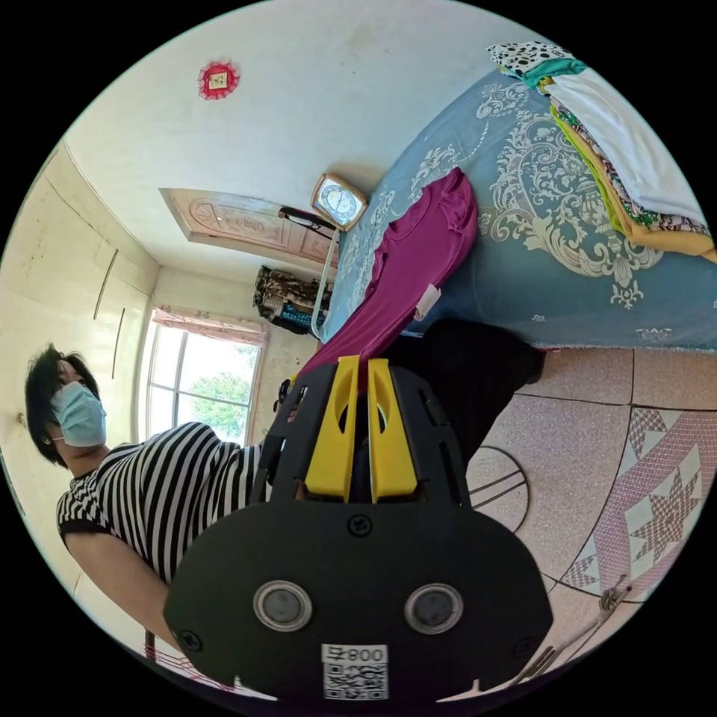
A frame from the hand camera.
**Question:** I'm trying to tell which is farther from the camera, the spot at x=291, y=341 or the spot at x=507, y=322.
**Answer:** The spot at x=291, y=341 is deeper.

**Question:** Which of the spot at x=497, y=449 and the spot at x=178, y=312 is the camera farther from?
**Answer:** The spot at x=178, y=312, it's more distant.

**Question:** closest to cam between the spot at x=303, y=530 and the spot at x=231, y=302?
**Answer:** That's the spot at x=303, y=530.

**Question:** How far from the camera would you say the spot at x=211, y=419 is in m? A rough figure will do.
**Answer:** Roughly 3.4 m from the viewpoint.

